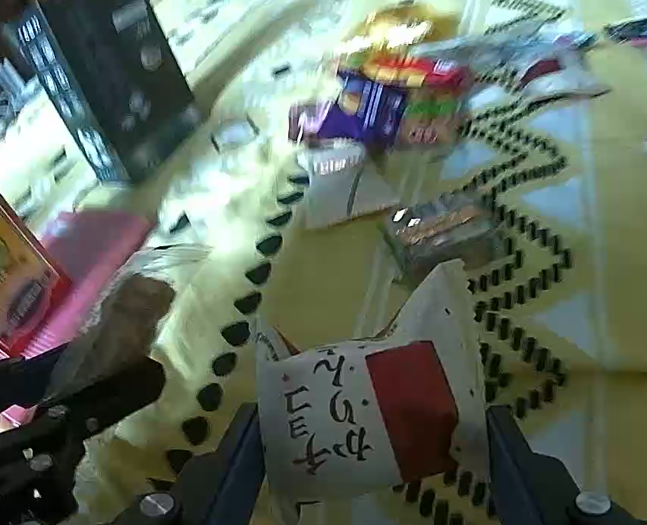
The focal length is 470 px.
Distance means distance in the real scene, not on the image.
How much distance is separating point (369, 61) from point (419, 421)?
0.882ft

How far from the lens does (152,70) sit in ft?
1.15

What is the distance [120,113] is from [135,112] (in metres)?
0.01

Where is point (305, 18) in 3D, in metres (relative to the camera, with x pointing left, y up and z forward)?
(0.027, 0.280, 0.480)

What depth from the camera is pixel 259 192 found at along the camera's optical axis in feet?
0.97

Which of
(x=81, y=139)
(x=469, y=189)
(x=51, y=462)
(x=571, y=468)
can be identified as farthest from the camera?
(x=81, y=139)

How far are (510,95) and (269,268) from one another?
0.20 m

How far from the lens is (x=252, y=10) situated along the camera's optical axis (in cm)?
58.5

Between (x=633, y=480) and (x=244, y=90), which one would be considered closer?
(x=633, y=480)

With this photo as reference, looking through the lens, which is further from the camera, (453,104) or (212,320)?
(453,104)

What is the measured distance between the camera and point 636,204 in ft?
0.61

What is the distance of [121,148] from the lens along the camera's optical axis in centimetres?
35.1

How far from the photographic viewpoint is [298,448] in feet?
0.33

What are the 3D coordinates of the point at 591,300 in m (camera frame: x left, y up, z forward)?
(-0.109, -0.014, 0.167)

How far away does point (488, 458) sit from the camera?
96 millimetres

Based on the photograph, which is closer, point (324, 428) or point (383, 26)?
point (324, 428)

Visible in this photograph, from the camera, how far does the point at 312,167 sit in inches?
11.05

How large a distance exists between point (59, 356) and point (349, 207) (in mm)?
162

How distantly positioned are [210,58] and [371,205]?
37.7 centimetres

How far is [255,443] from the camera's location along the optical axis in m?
0.10

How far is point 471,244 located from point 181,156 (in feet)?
0.87

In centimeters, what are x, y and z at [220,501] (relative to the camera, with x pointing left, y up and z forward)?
(2.0, -4.4, 7.6)

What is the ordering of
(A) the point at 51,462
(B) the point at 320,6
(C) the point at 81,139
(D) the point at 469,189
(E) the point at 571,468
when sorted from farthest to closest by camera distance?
(B) the point at 320,6
(C) the point at 81,139
(D) the point at 469,189
(E) the point at 571,468
(A) the point at 51,462
